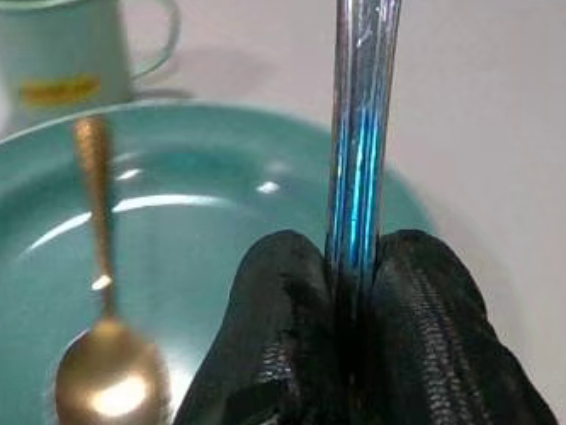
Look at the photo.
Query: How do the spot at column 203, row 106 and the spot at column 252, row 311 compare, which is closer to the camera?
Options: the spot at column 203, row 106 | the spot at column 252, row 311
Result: the spot at column 252, row 311
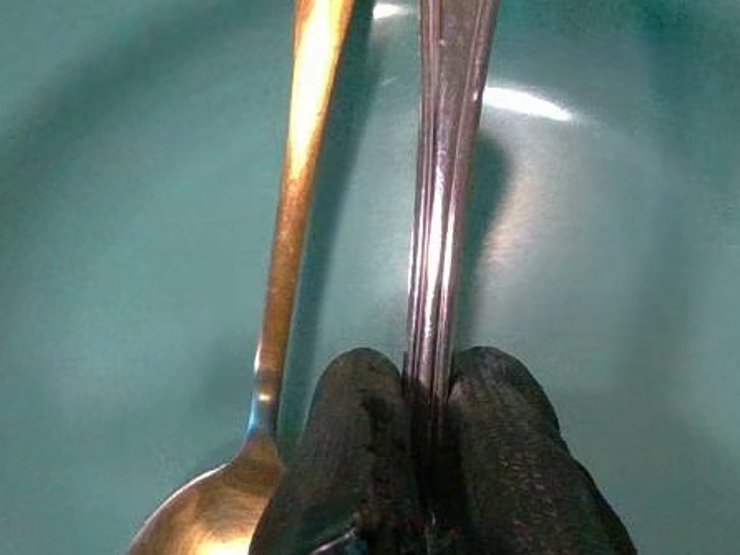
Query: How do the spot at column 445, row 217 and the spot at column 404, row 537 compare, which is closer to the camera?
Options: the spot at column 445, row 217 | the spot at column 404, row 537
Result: the spot at column 404, row 537
